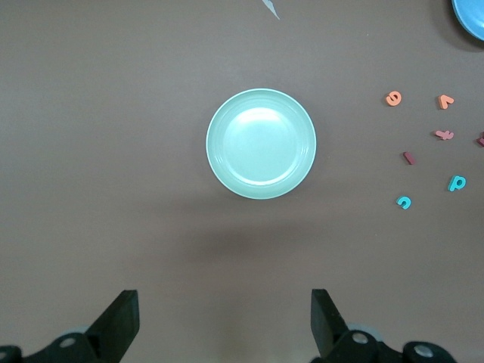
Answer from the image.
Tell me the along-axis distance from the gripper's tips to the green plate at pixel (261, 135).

~15.3 inches.

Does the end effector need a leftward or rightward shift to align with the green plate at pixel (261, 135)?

Right.

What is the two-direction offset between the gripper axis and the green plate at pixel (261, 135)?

Right 1.6 inches and up 4.7 inches.

